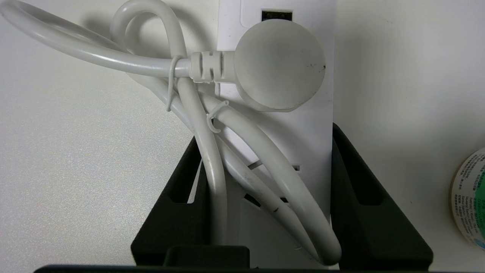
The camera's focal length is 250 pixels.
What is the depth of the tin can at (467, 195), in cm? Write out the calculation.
Physical span ~ 4.5 cm
Opposite edges: (467, 157), (467, 240)
Span in pixels = 240 - 157 = 83 px
Depth = focal length * physical span / span in pixels = 250 * 4.5 / 83 = 13.6 cm
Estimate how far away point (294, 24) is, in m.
0.090
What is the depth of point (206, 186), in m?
0.093
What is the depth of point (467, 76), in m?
0.145
